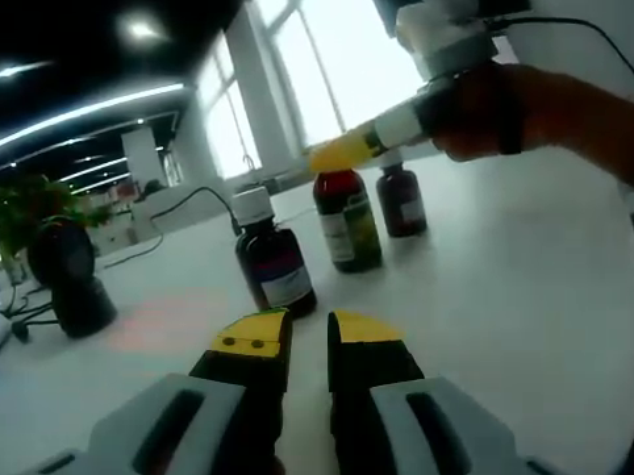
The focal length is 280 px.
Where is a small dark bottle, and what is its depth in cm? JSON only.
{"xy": [268, 251], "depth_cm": 19.2}
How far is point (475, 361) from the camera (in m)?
0.104
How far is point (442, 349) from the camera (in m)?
0.124
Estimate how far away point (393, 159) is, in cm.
27.8
